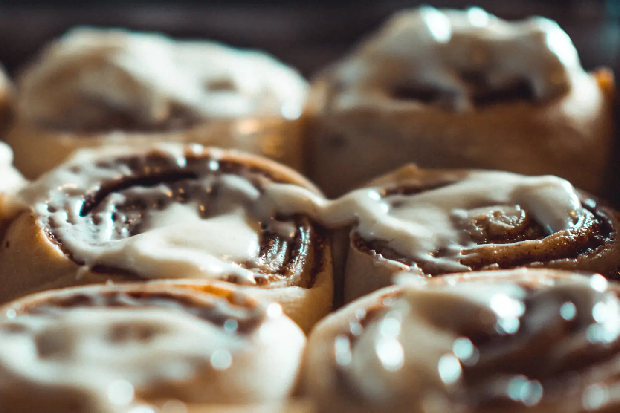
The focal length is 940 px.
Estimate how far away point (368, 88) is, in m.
0.261
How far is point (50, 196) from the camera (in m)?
0.218
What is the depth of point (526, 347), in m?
0.167
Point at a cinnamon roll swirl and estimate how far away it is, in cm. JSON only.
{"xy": [166, 227], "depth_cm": 20.6}
